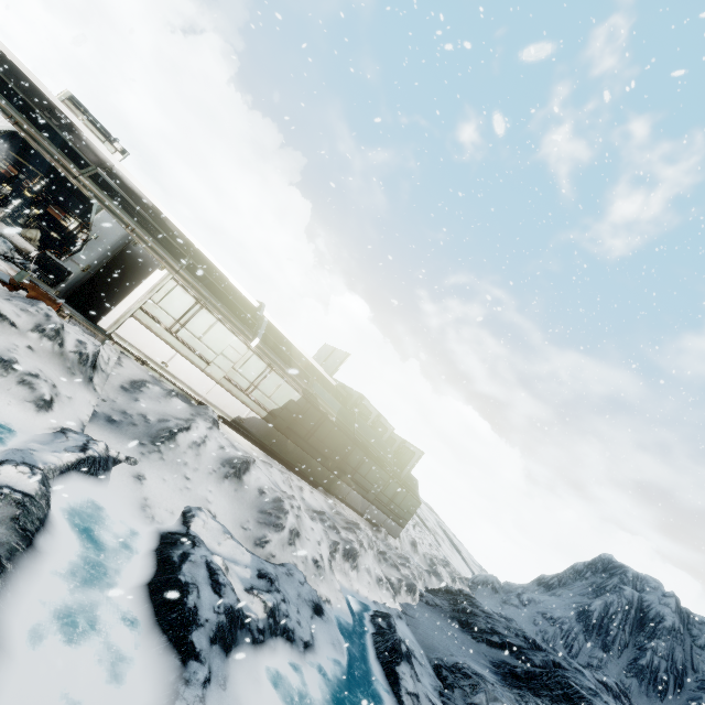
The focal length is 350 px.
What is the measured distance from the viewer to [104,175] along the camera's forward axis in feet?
36.4

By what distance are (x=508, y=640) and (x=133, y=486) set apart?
16625 mm

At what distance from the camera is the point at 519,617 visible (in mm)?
26078

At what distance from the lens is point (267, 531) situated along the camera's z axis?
29.9 ft

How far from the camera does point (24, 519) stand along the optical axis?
13.9 feet

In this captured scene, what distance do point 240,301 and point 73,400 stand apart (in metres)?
8.61

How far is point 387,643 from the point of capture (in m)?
8.77

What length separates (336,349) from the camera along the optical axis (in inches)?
957

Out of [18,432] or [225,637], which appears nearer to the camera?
[225,637]

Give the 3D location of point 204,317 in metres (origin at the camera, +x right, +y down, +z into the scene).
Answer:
(-5.24, -1.23, 12.48)

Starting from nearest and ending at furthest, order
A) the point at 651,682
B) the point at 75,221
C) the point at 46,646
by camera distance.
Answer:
the point at 46,646 < the point at 75,221 < the point at 651,682

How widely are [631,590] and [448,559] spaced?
48.0 feet

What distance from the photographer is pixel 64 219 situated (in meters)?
16.4

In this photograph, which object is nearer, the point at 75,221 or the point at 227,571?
the point at 227,571

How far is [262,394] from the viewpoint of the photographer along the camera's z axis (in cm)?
1427

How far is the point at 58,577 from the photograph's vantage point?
4.38 meters

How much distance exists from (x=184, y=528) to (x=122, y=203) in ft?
46.6

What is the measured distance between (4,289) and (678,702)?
125 ft

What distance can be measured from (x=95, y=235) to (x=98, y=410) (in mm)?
5160

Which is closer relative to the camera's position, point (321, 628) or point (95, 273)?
point (321, 628)

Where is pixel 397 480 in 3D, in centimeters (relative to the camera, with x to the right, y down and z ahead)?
(247, 712, 1955)

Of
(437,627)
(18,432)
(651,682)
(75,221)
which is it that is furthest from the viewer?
(651,682)

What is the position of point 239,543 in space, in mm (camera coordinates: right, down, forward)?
(-2578, 4363, 8047)
